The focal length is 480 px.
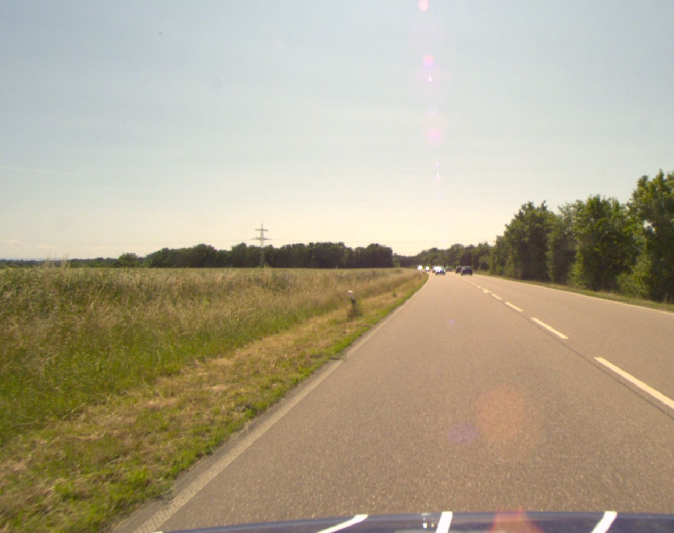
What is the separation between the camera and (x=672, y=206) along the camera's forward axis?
16.5 metres

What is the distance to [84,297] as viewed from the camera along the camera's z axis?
36.0 ft

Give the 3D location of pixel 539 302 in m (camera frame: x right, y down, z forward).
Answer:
(8.31, 1.49, 18.47)

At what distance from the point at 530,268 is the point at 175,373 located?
142ft

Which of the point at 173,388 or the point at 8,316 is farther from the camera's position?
the point at 8,316

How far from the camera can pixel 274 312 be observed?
1432cm

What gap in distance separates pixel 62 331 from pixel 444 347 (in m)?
6.32

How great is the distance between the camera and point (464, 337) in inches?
423

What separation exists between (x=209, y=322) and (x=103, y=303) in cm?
214

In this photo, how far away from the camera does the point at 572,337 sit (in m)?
9.78

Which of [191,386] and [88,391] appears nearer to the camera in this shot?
[88,391]

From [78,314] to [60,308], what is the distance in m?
0.65

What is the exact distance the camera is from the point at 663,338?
8.92 m

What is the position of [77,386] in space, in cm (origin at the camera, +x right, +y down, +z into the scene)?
(-303, 148, 685)

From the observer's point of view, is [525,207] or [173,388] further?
[525,207]

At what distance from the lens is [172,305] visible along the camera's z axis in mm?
13355

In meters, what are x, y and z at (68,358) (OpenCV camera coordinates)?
(-3.41, 1.23, 7.47)

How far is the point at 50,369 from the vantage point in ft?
24.5

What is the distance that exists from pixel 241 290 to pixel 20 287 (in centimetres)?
632

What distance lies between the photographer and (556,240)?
113 feet

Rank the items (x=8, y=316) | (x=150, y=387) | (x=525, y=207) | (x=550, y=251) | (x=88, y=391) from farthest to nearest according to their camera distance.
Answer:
(x=525, y=207)
(x=550, y=251)
(x=8, y=316)
(x=150, y=387)
(x=88, y=391)

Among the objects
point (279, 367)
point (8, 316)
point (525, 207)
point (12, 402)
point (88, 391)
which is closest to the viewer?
point (12, 402)

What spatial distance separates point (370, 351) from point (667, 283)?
1399cm
